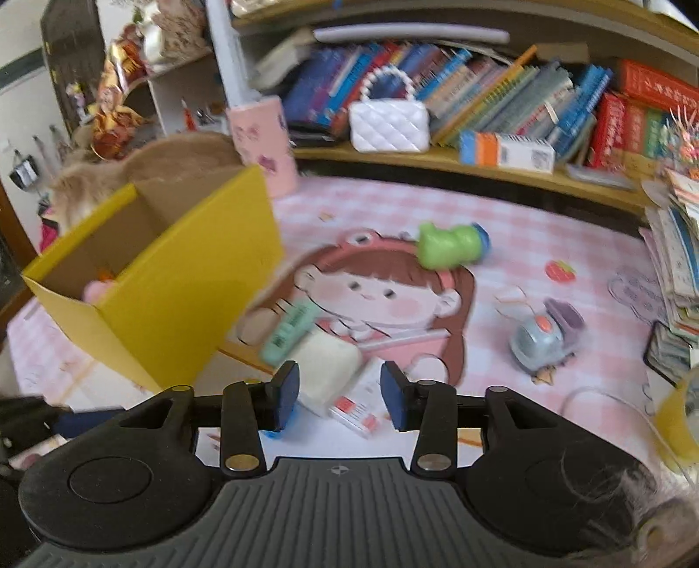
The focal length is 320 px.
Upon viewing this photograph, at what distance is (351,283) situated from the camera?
0.329m

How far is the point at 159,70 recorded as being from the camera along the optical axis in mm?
647

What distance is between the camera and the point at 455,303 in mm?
286

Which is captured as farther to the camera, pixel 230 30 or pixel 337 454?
pixel 230 30

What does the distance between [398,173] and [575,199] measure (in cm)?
29.7

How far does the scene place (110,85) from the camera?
0.669 m

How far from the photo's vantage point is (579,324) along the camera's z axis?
196 millimetres

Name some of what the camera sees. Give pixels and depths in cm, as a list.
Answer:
- grey-blue toy (542, 339): 19.7 cm
- white block (326, 367): 22.2 cm
- small red-and-white box (356, 404): 21.0 cm

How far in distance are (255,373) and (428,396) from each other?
0.654 feet

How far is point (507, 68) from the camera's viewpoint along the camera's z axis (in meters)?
0.351

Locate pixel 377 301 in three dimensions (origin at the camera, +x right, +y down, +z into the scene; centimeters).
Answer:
(3.8, 1.1, 30.4)

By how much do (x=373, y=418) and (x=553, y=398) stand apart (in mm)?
138

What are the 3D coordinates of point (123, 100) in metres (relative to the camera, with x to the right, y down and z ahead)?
(-0.635, -0.562, 0.691)

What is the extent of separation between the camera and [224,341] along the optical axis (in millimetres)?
293

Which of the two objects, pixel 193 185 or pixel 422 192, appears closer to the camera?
pixel 193 185

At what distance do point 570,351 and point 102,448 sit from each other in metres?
0.277

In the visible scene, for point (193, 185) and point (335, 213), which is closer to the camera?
point (193, 185)

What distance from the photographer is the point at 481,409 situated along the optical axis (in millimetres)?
80
